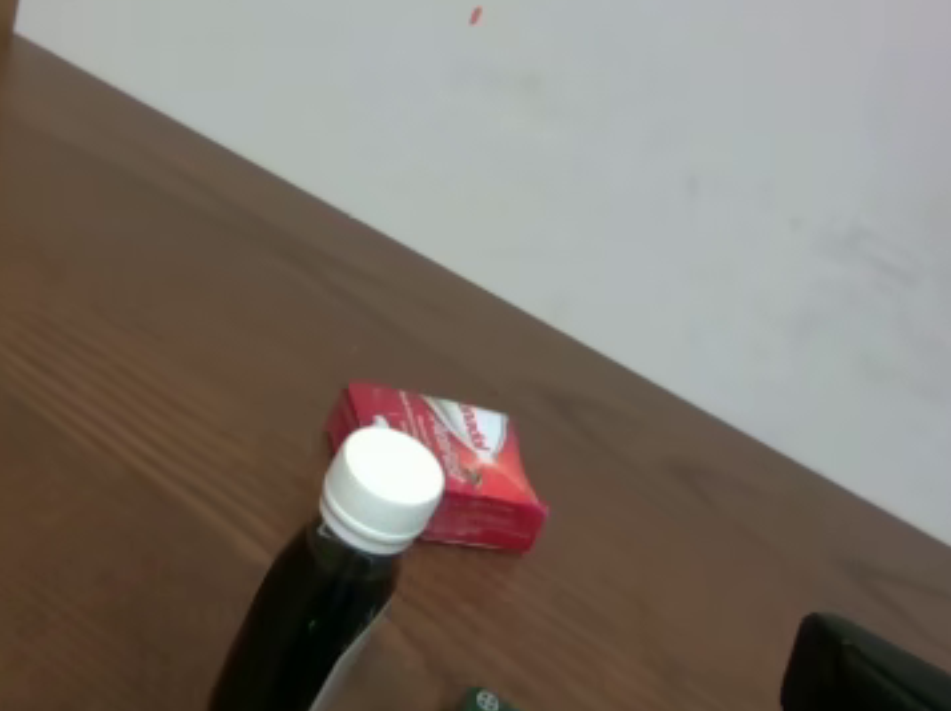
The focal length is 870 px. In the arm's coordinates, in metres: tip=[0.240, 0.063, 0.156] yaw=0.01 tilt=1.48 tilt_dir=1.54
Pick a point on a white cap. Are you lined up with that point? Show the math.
White cap: pixel (382, 493)
Going straight down, the gripper lands: below the picture
Gap right in the picture ≈ 0.031 m
Gap up in the picture ≈ 0.103 m
Picture right, in the arm's axes = (cos(yaw), sin(yaw)) = (cos(0.01), sin(0.01)) = (1.000, 0.010)
Picture up, in the arm's axes = (-sin(yaw), cos(yaw)) = (-0.010, 1.000)
Move = gap right · picture right + gap up · picture up = 0.031 · (1.000, 0.010) + 0.103 · (-0.010, 1.000) = (0.030, 0.103) m
Target = tip + move = (0.240, 0.063) + (0.030, 0.103) = (0.270, 0.166) m
Distance to move = √(0.030² + 0.103²) = 0.107 m
Lined up (within 0.02 m)? 0.107 ≥ 0.02, so no
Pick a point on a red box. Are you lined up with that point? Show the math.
Red box: pixel (488, 515)
Going straight down, the gripper lands: below the picture
Gap right in the picture ≈ 0.122 m
Gap up in the picture ≈ 0.221 m
Picture right, in the arm's axes = (cos(yaw), sin(yaw)) = (cos(0.01), sin(0.01)) = (1.000, 0.010)
Picture up, in the arm's axes = (-sin(yaw), cos(yaw)) = (-0.010, 1.000)
Move = gap right · picture right + gap up · picture up = 0.122 · (1.000, 0.010) + 0.221 · (-0.010, 1.000) = (0.120, 0.222) m
Target = tip + move = (0.240, 0.063) + (0.120, 0.222) = (0.360, 0.285) m
Distance to move = √(0.120² + 0.222²) = 0.252 m
Lined up (within 0.02 m)? 0.252 ≥ 0.02, so no
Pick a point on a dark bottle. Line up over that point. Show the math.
Dark bottle: pixel (328, 584)
Going straight down, the gripper lands: below the picture
Gap right in the picture ≈ 0.030 m
Gap up in the picture ≈ 0.100 m
Picture right, in the arm's axes = (cos(yaw), sin(yaw)) = (cos(0.01), sin(0.01)) = (1.000, 0.010)
Picture up, in the arm's axes = (-sin(yaw), cos(yaw)) = (-0.010, 1.000)
Move = gap right · picture right + gap up · picture up = 0.030 · (1.000, 0.010) + 0.100 · (-0.010, 1.000) = (0.029, 0.100) m
Target = tip + move = (0.240, 0.063) + (0.029, 0.100) = (0.269, 0.163) m
Distance to move = √(0.029² + 0.100²) = 0.104 m
Lined up before moving (within 0.02 m)? 0.104 ≥ 0.02, so no
